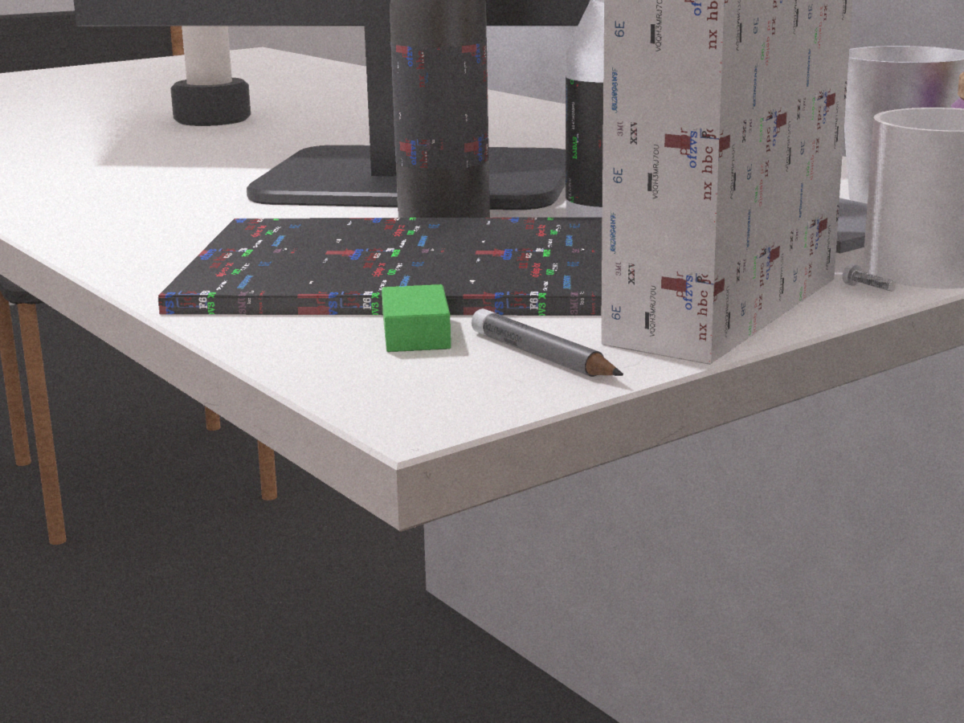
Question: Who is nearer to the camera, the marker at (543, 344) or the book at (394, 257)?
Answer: marker

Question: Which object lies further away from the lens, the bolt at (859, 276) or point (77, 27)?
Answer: point (77, 27)

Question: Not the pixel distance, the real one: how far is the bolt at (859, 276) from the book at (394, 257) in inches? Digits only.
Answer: 10.1

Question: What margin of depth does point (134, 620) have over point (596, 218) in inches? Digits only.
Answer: 51.2

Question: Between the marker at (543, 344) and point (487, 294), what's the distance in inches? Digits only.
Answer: 3.2

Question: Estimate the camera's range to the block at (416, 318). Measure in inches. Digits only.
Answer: 26.5

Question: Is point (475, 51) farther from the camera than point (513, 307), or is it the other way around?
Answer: point (475, 51)

